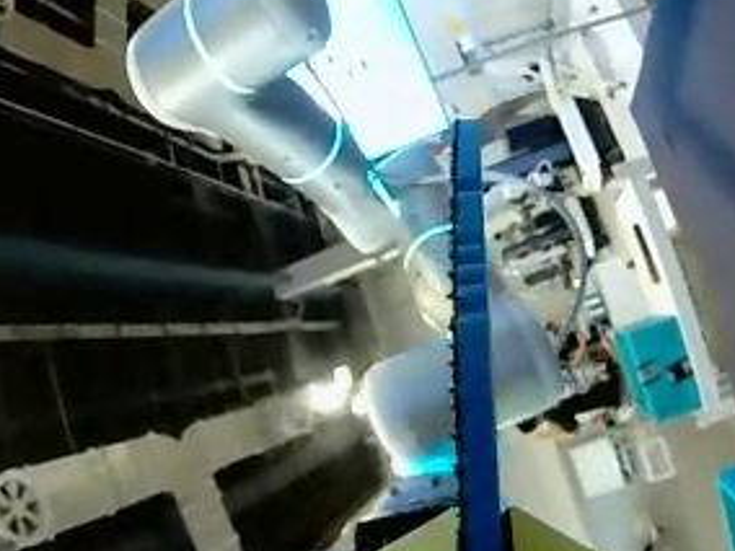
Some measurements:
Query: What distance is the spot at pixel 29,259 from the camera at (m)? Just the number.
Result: 3.78
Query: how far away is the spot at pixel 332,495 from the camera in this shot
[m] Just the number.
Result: 6.13
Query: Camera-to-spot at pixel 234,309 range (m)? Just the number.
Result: 5.77
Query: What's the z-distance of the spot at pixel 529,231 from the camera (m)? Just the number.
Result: 5.73
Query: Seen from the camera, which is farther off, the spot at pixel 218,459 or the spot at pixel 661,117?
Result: spot at pixel 218,459
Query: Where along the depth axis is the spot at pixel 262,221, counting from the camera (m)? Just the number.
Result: 6.70
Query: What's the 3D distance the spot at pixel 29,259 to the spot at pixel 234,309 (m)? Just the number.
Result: 2.42
